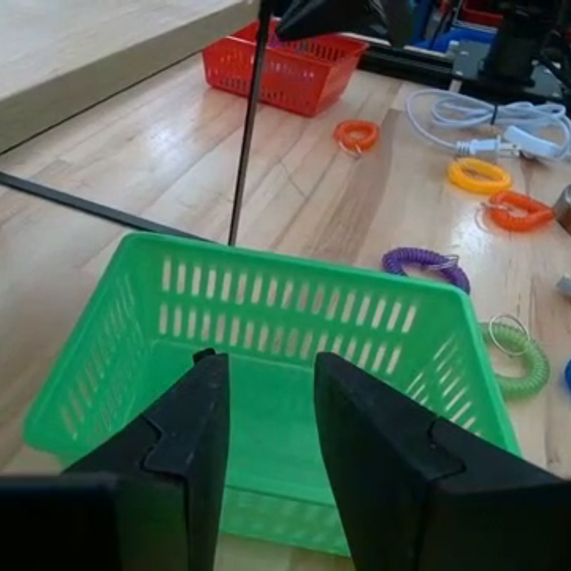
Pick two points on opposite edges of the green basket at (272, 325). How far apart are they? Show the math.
Real span ≈ 11.4 cm
Edge pixels: (253, 537), (304, 261)
Span in pixels = √((304 − 253)² + (537 − 261)²) = 281 px
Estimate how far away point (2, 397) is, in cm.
23.1
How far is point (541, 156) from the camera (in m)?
0.489
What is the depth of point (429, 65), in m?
0.647
